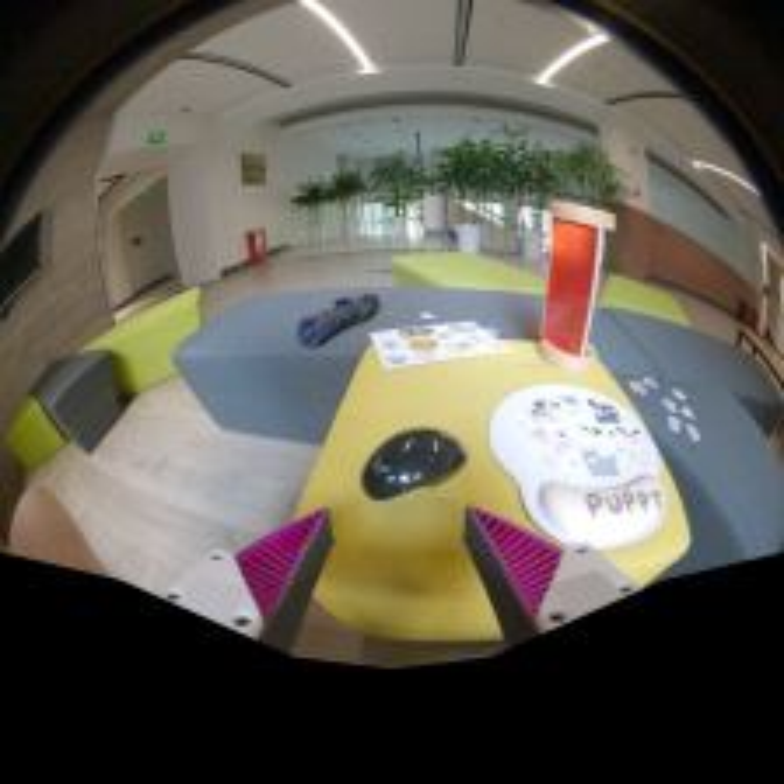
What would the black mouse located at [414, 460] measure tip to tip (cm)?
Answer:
9.2 cm
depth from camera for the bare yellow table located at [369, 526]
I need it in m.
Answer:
0.239 m
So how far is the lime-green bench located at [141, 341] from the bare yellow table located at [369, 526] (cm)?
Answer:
159.2 cm
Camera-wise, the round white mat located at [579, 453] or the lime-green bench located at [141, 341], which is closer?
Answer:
the round white mat
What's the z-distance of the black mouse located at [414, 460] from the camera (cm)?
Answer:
25.9 cm
